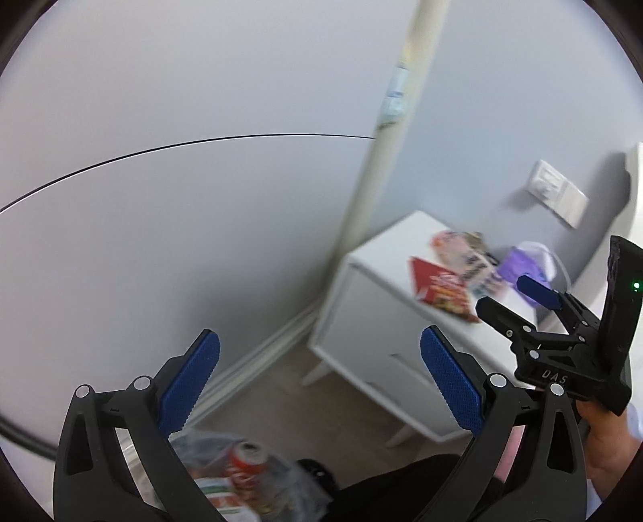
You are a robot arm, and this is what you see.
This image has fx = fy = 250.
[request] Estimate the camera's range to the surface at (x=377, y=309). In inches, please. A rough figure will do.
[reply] The depth is 15 in.
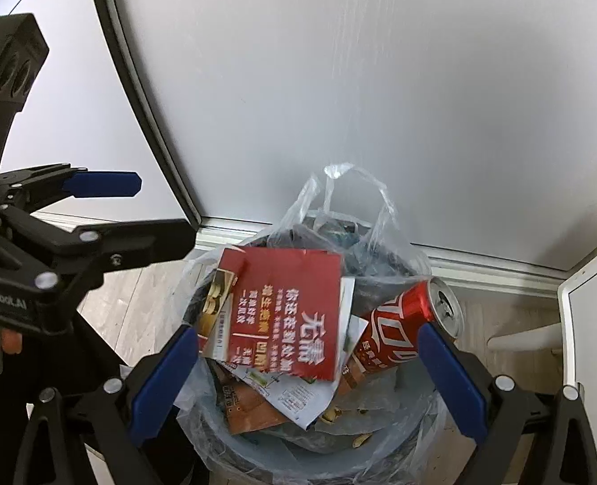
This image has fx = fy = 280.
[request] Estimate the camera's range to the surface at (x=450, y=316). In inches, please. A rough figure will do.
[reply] The depth is 6 in.
